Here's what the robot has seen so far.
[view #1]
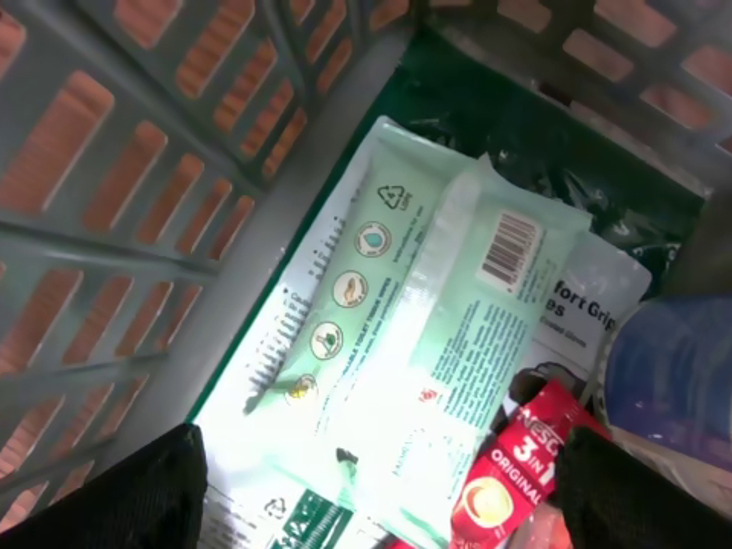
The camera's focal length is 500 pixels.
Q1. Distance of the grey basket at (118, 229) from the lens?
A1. 11.4 centimeters

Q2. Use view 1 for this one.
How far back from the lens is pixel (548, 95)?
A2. 20.2 centimeters

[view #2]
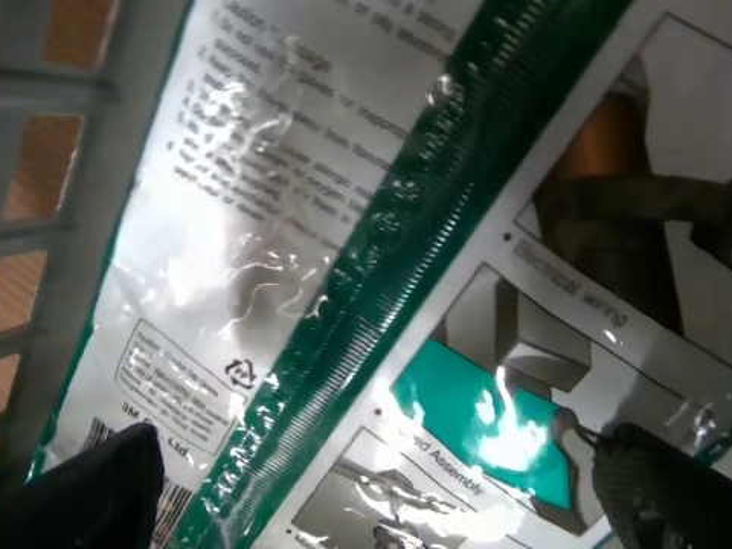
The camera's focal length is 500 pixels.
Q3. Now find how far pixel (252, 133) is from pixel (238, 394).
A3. 6.2 centimeters

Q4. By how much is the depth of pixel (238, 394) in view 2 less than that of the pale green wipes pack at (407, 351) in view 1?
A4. 4.7 centimeters

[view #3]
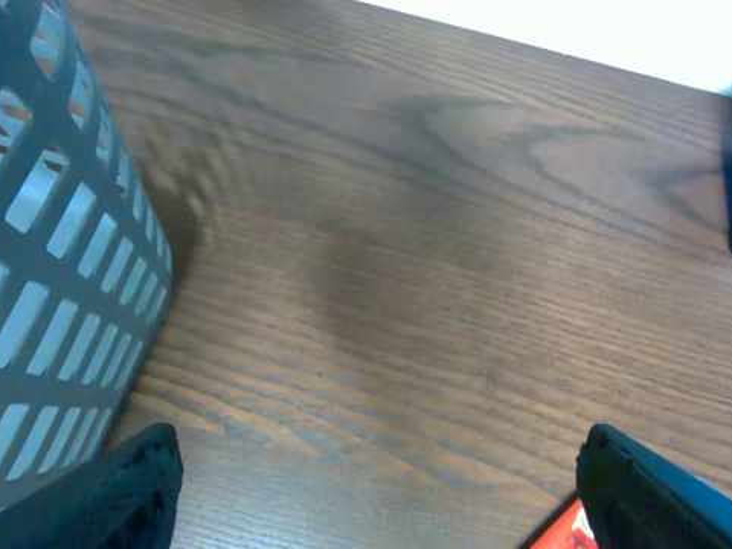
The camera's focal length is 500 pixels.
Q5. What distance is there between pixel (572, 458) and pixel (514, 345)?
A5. 7.9 centimeters

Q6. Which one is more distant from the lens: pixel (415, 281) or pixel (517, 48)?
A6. Pixel (517, 48)

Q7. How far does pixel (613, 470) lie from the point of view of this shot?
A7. 8.2 centimeters

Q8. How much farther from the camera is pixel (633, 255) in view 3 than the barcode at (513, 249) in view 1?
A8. 18.2 centimeters

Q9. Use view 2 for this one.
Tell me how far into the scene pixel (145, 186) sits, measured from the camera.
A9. 11.3 centimeters

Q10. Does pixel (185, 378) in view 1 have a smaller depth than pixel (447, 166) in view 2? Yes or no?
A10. No

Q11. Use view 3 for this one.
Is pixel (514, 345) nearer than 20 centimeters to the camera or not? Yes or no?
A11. No

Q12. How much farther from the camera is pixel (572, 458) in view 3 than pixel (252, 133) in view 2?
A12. 20.8 centimeters

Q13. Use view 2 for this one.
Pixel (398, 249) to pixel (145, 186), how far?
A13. 6.0 centimeters

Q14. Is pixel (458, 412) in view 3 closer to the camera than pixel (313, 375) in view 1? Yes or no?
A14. No

